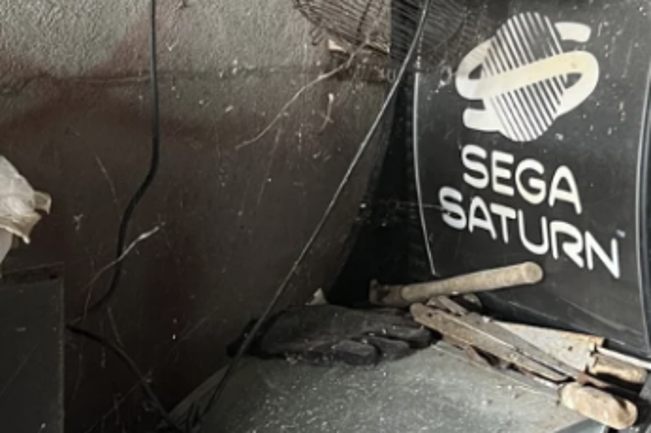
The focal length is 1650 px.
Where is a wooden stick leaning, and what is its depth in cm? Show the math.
Location: (460, 285)
Endpoints: (371, 298), (544, 272)
Size in the image = √((544 − 371)² + (298 − 272)²) = 175 px
Actual size ≈ 19.2 cm
Distance = focal length × actual size / size in the image = 1650 × 19.2 / 175 = 181.0 cm
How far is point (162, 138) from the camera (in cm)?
200.8
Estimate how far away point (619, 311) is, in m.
1.671
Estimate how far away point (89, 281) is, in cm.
195.7
